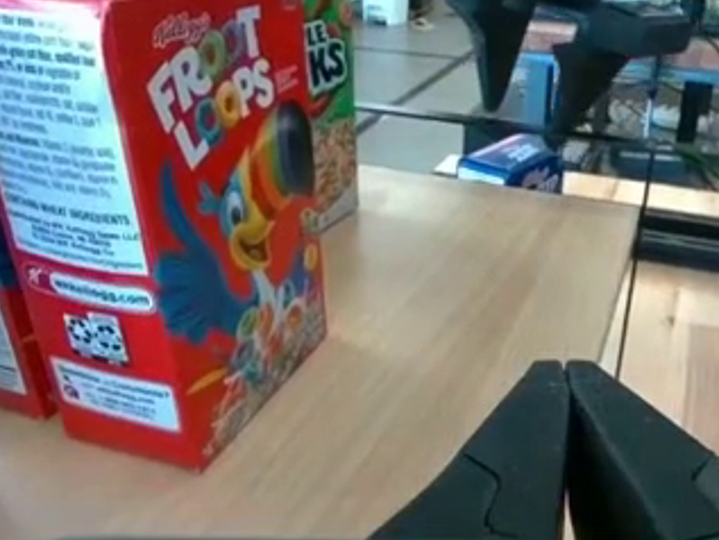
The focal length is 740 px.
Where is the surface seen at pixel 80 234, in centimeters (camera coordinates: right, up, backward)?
(-6.0, 0.8, -17.8)

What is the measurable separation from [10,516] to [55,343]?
0.042 m

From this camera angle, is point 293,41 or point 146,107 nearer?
point 146,107

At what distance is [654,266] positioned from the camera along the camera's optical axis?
59.7 cm

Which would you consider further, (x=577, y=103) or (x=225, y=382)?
(x=577, y=103)

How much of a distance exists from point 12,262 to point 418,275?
0.140 metres

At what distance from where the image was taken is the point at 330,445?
0.211m

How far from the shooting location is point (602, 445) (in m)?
0.076

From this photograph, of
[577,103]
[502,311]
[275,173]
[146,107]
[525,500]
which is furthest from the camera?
[577,103]

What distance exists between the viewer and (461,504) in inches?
2.46

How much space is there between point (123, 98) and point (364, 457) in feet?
0.357

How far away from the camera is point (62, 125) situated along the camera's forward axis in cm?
16.5

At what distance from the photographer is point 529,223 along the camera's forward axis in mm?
332

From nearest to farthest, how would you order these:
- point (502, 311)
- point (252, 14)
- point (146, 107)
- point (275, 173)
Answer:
point (146, 107), point (252, 14), point (275, 173), point (502, 311)

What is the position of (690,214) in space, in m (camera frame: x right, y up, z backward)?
(0.307, 0.052, -0.641)

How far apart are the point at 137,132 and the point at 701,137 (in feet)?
10.014

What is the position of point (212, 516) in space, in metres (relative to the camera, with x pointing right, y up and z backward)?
(-0.035, -0.061, -0.192)

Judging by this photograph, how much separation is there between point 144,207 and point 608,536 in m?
0.124

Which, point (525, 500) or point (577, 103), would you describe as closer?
point (525, 500)

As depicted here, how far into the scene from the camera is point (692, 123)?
9.035 feet

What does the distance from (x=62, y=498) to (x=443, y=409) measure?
0.102m

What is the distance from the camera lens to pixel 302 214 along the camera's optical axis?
0.227 meters

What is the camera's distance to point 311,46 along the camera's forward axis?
29.2 centimetres
